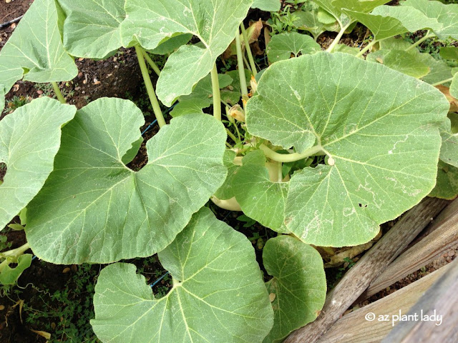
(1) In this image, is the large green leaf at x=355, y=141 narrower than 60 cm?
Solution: Yes
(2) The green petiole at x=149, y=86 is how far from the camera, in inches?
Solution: The green petiole at x=149, y=86 lies at roughly 35.9 in from the camera.
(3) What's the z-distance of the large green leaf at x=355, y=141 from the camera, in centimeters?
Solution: The distance between the lens and the large green leaf at x=355, y=141 is 71.3 cm.
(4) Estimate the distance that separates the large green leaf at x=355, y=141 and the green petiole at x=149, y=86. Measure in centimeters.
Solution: The distance separating the large green leaf at x=355, y=141 and the green petiole at x=149, y=86 is roughly 38.0 cm.
